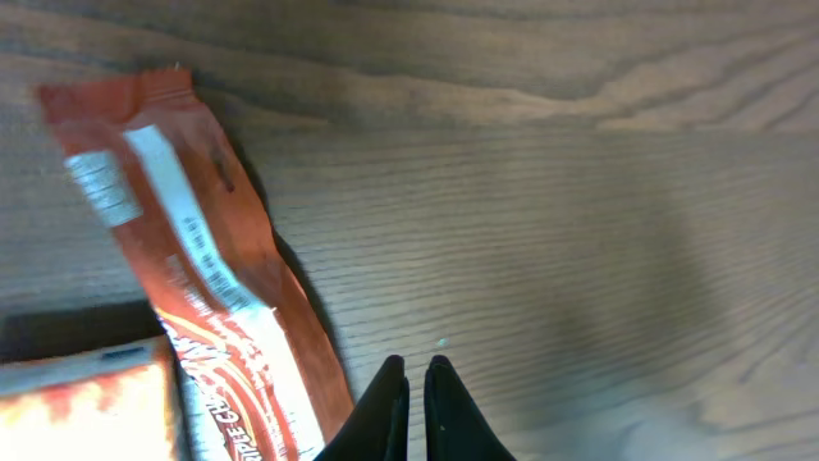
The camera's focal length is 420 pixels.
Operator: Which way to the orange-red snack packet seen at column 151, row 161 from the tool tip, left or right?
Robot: left
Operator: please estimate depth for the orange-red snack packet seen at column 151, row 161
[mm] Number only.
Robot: 130
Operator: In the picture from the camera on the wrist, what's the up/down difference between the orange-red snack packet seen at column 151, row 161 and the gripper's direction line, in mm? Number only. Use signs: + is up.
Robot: 34
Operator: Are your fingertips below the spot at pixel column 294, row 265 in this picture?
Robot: yes
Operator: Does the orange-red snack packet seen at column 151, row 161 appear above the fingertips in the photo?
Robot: yes
